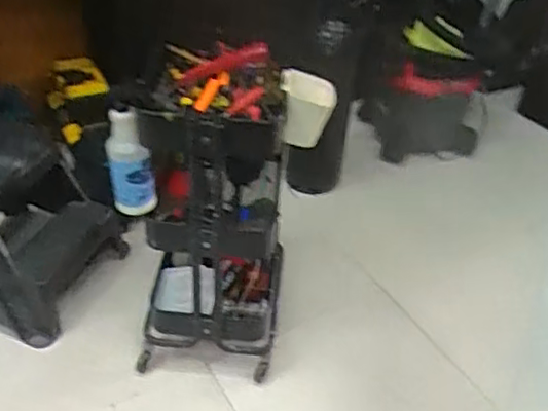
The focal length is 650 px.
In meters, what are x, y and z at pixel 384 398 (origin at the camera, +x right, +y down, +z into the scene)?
(0.296, 0.519, 1.764)

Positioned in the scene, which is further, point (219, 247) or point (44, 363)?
point (44, 363)

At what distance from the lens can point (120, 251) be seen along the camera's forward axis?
2.24 metres

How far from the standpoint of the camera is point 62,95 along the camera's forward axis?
2571 mm

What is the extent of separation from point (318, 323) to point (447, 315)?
1.276 ft

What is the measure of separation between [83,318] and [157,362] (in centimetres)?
44.3

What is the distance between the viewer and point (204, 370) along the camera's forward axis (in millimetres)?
1786

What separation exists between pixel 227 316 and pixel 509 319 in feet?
2.59

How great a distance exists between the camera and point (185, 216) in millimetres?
1617

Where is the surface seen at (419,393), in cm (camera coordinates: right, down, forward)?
(39.5, 50.7, 177.0)

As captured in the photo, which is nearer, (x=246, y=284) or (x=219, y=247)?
(x=219, y=247)

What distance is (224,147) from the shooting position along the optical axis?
1371 millimetres

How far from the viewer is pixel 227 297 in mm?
1730

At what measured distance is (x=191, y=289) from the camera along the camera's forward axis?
1.72 m

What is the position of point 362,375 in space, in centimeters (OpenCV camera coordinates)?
(24.6, 47.4, 182.5)

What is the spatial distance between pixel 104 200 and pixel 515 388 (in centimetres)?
134.9

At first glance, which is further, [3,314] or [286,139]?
[3,314]

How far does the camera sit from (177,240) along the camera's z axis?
1.57 metres

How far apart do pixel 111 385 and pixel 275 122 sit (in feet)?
3.05

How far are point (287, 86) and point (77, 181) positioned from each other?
936 millimetres

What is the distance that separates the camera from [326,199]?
2.40 meters
